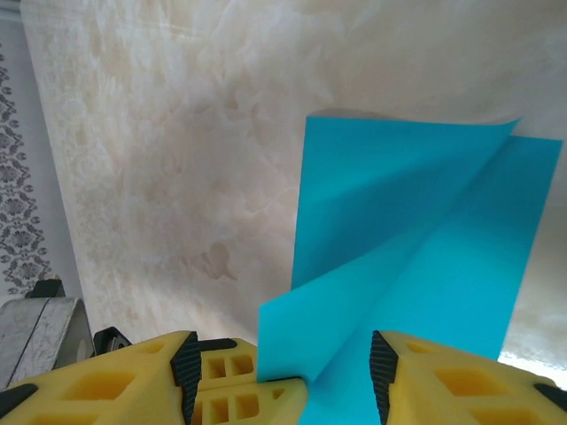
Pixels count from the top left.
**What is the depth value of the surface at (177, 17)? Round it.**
I'd say 0.23 meters.

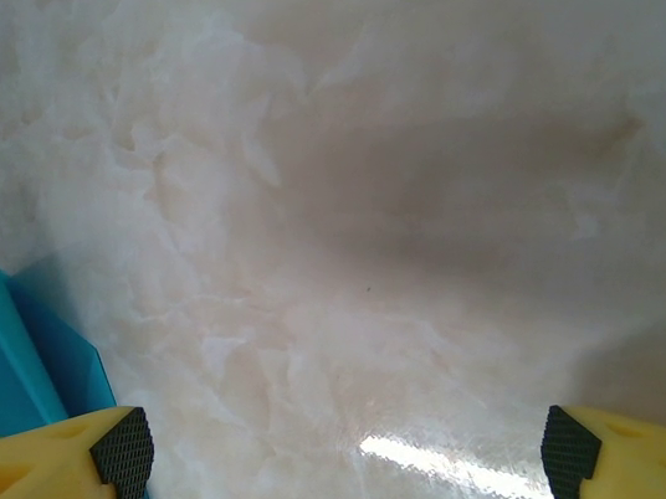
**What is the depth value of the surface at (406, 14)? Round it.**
I'd say 0.11 meters.

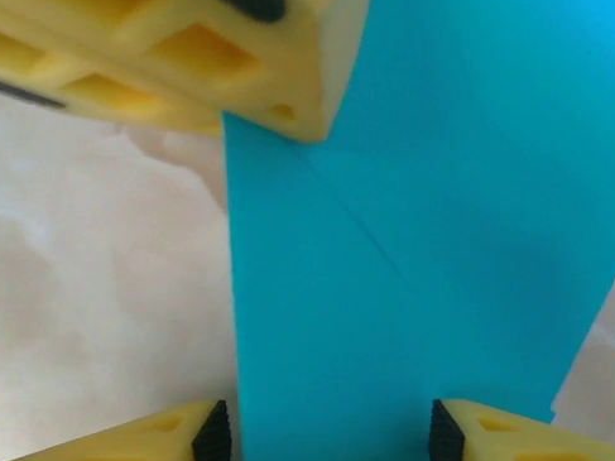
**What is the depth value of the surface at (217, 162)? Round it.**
I'd say 0.11 meters.

